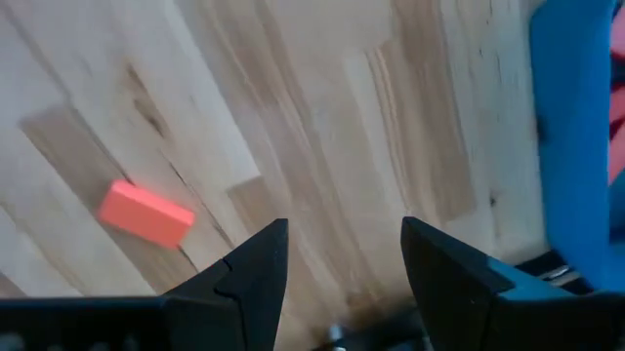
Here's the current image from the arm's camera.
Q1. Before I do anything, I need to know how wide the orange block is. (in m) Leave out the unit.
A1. 0.034

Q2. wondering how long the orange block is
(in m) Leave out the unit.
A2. 0.062

